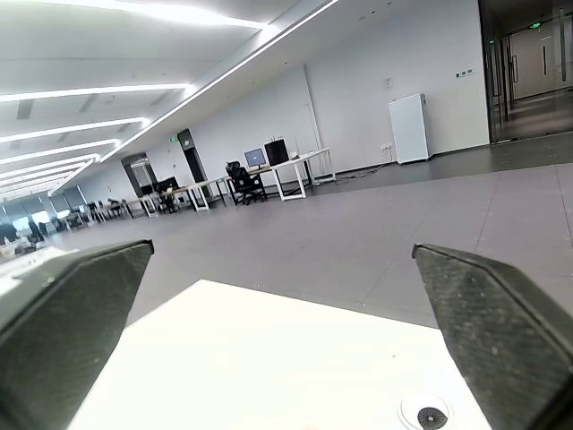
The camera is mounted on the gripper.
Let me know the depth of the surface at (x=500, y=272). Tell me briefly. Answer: The distance between the lens and the surface at (x=500, y=272) is 6.2 centimeters.
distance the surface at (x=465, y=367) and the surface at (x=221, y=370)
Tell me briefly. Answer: From the surface at (x=465, y=367) to the surface at (x=221, y=370) it is 44.3 centimeters.
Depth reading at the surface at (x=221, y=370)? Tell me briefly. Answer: The surface at (x=221, y=370) lies at roughly 44.2 centimeters from the camera.
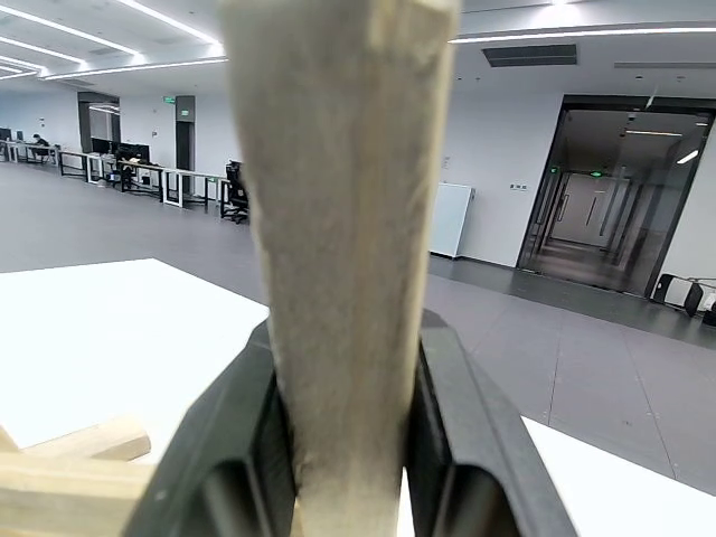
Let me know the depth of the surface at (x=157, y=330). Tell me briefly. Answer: The distance between the lens and the surface at (x=157, y=330) is 46.9 centimeters.
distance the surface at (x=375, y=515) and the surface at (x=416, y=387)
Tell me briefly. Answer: From the surface at (x=375, y=515) to the surface at (x=416, y=387) it is 3.1 centimeters.
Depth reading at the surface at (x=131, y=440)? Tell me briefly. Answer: The surface at (x=131, y=440) lies at roughly 26.1 centimeters from the camera.
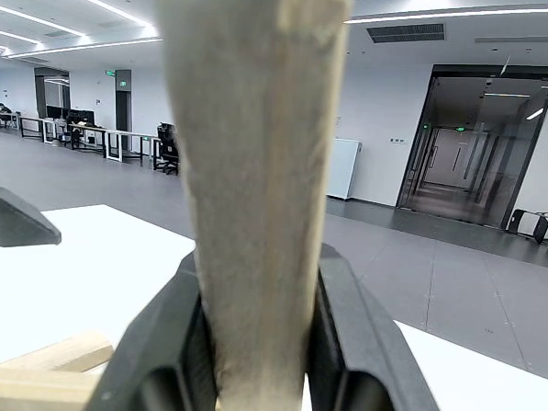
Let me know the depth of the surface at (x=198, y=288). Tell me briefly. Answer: The distance between the lens and the surface at (x=198, y=288) is 6.4 centimeters.
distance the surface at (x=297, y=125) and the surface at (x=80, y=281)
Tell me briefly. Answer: From the surface at (x=297, y=125) to the surface at (x=80, y=281) it is 47.6 centimeters.
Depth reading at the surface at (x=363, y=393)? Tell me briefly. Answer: The surface at (x=363, y=393) lies at roughly 5.2 centimeters from the camera.
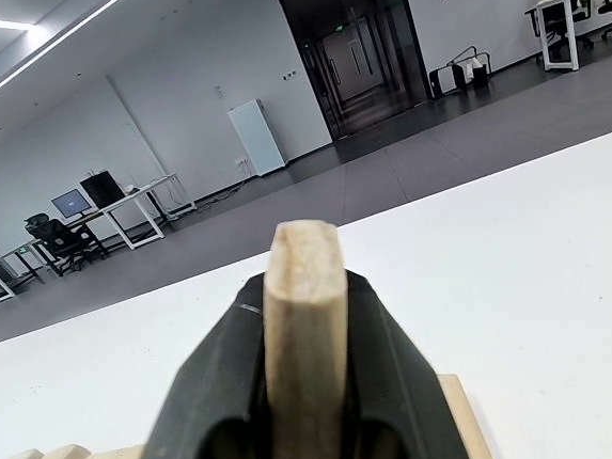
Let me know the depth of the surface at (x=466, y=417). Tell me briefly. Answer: The distance between the lens and the surface at (x=466, y=417) is 14.7 centimeters.
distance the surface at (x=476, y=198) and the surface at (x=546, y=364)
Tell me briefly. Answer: From the surface at (x=476, y=198) to the surface at (x=546, y=364) it is 24.0 centimeters.
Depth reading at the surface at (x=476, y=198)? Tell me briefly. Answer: The surface at (x=476, y=198) lies at roughly 37.0 centimeters from the camera.
